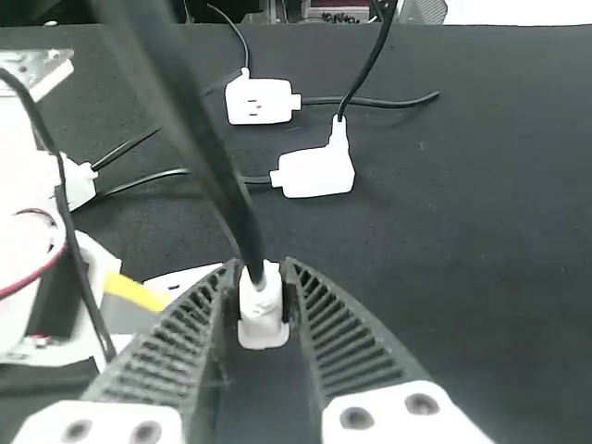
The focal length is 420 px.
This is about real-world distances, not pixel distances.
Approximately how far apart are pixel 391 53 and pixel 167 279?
0.285 meters

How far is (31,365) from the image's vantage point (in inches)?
8.96

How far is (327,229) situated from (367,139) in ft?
0.293

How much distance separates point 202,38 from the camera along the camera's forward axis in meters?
0.391

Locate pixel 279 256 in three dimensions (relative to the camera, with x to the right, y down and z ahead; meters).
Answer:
(-0.007, 0.026, 0.267)

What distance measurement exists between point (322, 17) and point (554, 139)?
57.83 inches

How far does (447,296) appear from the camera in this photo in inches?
10.01

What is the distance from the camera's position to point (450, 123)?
0.336 m

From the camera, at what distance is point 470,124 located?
336 millimetres

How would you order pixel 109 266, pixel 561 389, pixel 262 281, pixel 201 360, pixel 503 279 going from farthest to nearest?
pixel 503 279, pixel 561 389, pixel 109 266, pixel 262 281, pixel 201 360

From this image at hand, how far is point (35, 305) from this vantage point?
0.133m

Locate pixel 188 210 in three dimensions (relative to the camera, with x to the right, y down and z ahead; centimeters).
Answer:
(-6.9, -0.3, 28.5)

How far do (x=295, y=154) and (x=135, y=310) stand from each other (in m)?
0.154

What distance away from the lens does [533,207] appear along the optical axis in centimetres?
29.2

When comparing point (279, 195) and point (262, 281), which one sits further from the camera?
point (279, 195)

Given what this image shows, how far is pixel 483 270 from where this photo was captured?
0.264 meters

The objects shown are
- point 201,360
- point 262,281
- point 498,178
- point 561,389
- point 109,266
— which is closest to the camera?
point 201,360

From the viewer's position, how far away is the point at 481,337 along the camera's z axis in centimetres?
24.1

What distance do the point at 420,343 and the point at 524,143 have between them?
7.38 inches

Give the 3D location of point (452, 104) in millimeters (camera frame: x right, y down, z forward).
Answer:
(134, -92, 349)

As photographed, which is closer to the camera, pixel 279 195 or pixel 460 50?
pixel 279 195

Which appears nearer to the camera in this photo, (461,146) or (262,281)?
(262,281)

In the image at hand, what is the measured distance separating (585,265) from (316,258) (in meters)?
0.170
